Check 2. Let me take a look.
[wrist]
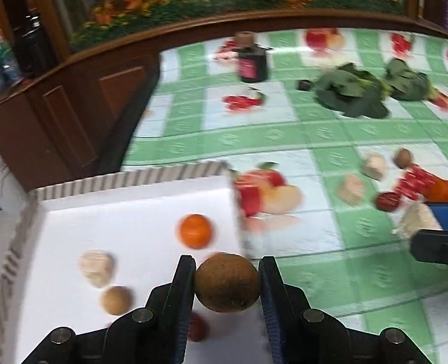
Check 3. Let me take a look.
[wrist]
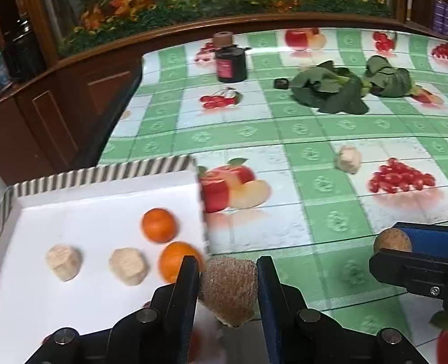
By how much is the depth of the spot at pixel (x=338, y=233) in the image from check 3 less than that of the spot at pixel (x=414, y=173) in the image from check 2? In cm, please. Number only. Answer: 4.7
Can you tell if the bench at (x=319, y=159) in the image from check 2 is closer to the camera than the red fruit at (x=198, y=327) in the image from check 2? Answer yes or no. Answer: no
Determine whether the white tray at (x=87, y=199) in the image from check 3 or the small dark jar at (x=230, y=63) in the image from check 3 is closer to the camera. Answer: white tray
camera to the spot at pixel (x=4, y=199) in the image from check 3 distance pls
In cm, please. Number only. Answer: 23.2
